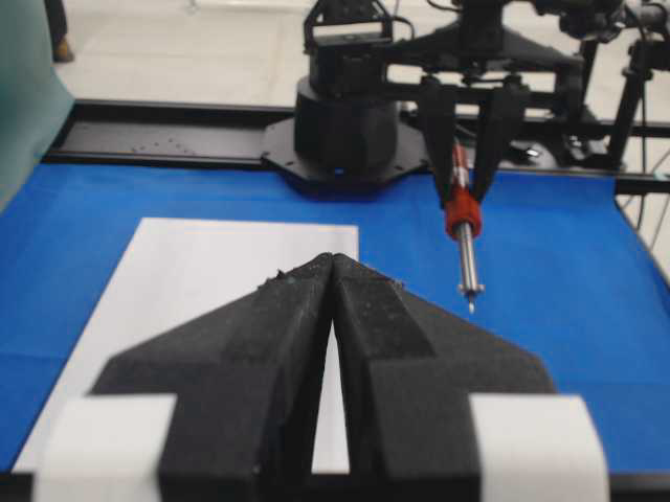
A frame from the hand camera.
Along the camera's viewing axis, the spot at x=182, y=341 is 6.8 cm out.
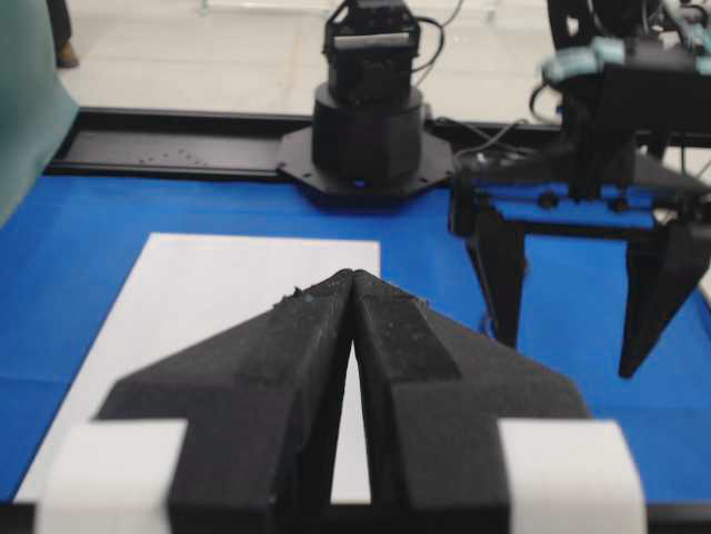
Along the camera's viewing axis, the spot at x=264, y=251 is 62.3 cm out.
